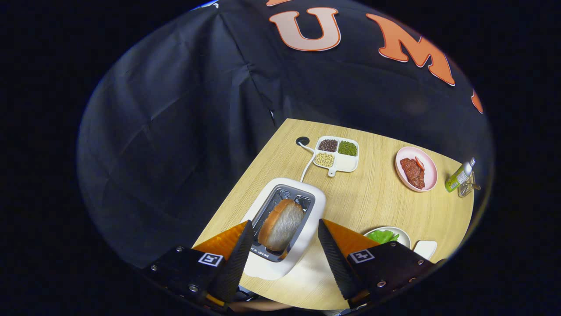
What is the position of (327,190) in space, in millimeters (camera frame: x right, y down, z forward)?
(127, 93, 411)

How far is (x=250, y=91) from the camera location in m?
0.72

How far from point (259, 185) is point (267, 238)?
316 mm

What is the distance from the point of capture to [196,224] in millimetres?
738

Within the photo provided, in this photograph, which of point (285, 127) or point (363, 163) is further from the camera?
point (285, 127)

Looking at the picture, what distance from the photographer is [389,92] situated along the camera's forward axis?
38.7 centimetres

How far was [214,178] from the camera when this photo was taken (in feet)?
2.69

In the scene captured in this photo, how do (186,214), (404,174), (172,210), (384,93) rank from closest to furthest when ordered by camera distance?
1. (404,174)
2. (384,93)
3. (172,210)
4. (186,214)

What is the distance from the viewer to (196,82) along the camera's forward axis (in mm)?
511

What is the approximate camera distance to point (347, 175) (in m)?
0.43

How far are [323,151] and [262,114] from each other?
1.735ft

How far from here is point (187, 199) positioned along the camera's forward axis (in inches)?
26.68

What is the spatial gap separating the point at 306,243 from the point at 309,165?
0.30 meters

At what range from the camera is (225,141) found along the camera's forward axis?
2.674ft

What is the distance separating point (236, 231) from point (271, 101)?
32.83 inches

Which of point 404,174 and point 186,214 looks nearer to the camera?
point 404,174

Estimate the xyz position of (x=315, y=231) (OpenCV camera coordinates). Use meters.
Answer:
(0.049, 0.123, 0.200)

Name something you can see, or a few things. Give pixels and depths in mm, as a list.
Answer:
- white divided tray [348,163]: 440 mm
- white toaster [302,206]: 231 mm
